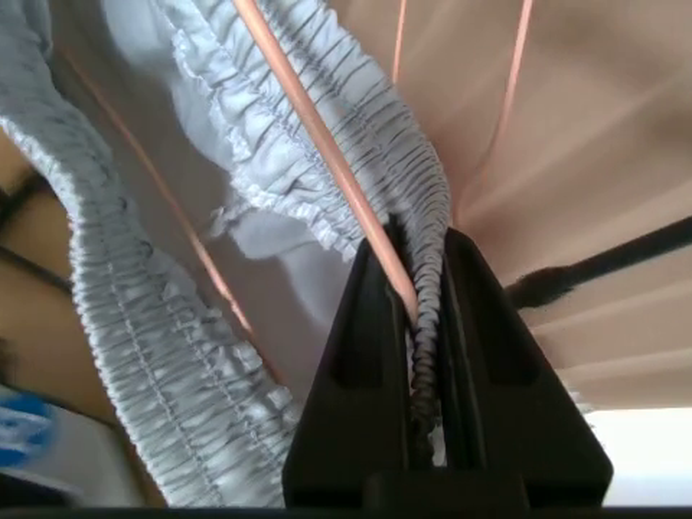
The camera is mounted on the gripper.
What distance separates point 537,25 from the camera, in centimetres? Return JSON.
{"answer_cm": 49.7}
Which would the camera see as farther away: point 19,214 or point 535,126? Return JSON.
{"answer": "point 19,214"}
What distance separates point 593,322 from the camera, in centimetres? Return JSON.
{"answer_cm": 97.8}
